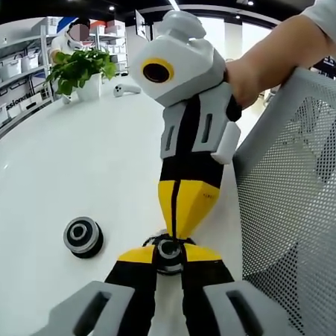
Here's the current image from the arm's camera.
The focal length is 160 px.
foreground pick, the small metal wheel seen at (x=169, y=255) vs point (x=138, y=142) = the small metal wheel seen at (x=169, y=255)
point (x=156, y=188) depth (from camera) = 19.8cm
Euclidean distance the small metal wheel seen at (x=169, y=255) to point (x=77, y=108) = 69.1cm
larger camera distance point (x=62, y=239) or point (x=65, y=156) = point (x=65, y=156)
